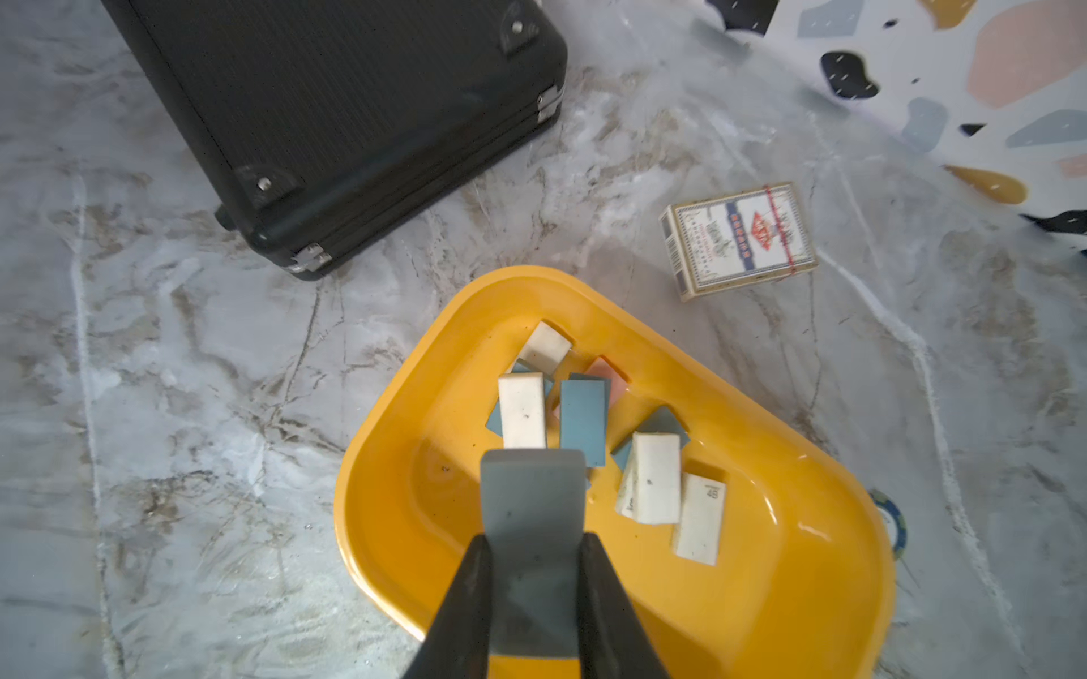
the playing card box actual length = 9 centimeters
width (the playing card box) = 6 centimeters
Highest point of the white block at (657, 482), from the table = 4 centimeters
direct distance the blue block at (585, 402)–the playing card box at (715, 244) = 13 centimeters
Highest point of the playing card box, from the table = 2 centimeters
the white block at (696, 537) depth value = 22 centimeters
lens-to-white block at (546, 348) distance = 23 centimeters
